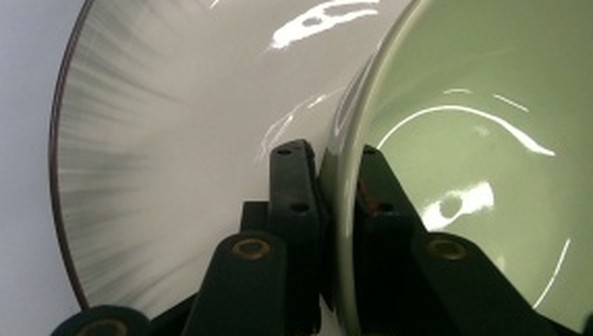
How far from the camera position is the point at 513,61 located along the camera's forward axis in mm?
177

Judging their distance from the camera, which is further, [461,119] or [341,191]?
[461,119]

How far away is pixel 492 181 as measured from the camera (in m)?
0.196

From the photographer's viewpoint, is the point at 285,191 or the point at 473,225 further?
the point at 473,225

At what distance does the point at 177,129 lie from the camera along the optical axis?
0.180m

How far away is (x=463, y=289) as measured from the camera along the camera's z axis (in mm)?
66

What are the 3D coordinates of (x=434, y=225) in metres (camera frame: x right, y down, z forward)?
(0.057, 0.024, 0.191)

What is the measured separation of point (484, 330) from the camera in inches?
2.30

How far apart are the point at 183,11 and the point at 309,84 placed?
0.201 feet

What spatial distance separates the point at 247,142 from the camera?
190mm

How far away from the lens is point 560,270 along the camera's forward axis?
0.652ft

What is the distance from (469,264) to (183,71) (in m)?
0.143

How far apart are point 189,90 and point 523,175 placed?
0.480 ft

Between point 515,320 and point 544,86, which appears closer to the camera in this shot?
point 515,320

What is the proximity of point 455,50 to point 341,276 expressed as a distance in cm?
11.9

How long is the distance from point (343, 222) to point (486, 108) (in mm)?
133

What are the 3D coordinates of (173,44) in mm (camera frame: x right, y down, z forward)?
(-50, -50, 180)

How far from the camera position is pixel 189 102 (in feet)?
0.598

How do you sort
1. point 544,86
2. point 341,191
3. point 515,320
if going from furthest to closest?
point 544,86 > point 341,191 > point 515,320

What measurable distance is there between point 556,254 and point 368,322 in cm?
15.2

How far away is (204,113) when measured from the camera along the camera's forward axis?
185 mm

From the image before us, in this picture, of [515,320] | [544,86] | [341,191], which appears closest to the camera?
[515,320]

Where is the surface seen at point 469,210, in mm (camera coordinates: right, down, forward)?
(73, 18, 194)
